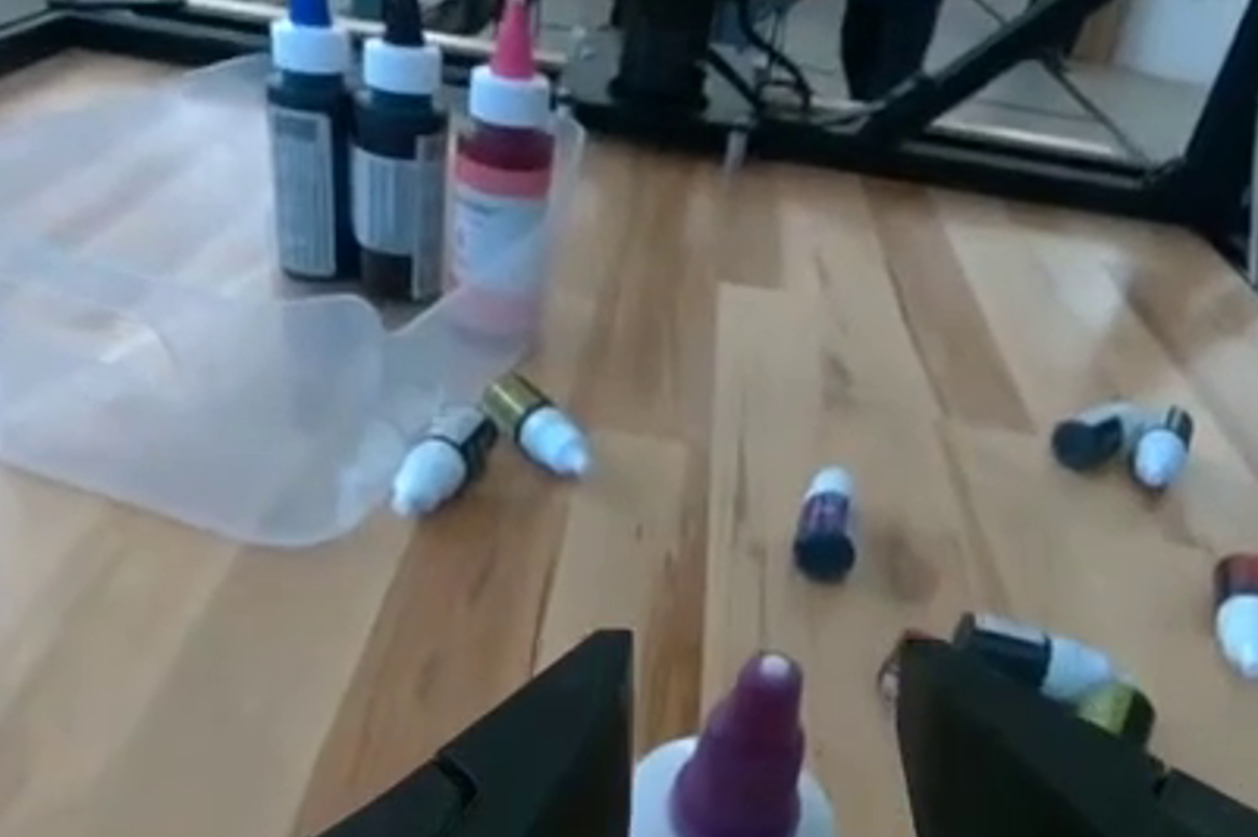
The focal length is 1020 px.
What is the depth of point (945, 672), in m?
0.10
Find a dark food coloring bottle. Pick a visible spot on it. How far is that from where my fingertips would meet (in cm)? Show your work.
Where the fingertips would meet: pixel (788, 688), depth ~ 11.0 cm
Dark food coloring bottle: pixel (305, 45), depth ~ 38.4 cm
Forward = object depth - fingertip depth = 38.4 - 11.0 = 27.4 cm
Right of the fingertips ~ -15.8 cm
Down from the fingertips ~ -19.6 cm
Straight-line distance = sqrt(forward**2 + right**2 + down**2) = sqrt(27.4**2 + (-15.8)**2 + (-19.6)**2) = 37.2 cm
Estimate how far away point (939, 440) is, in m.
0.42
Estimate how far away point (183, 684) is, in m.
0.26
